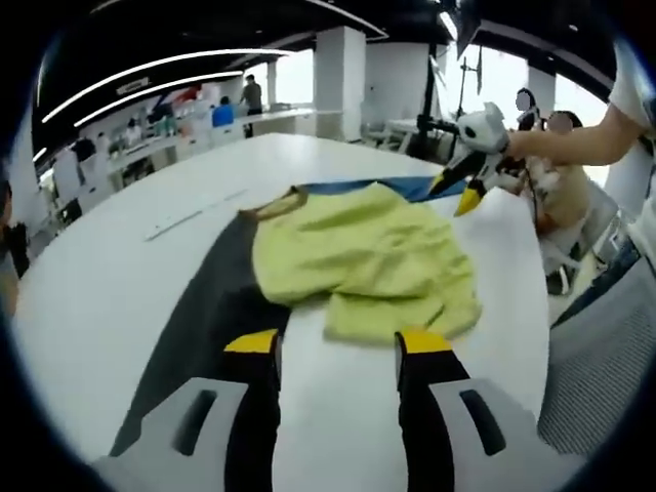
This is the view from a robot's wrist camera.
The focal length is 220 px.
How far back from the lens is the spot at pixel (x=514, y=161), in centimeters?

26.9 cm

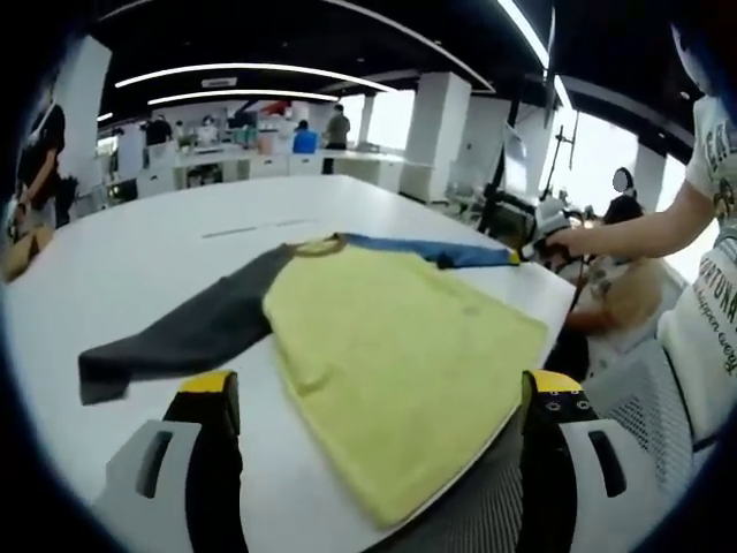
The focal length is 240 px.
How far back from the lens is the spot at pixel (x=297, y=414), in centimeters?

17.9 cm

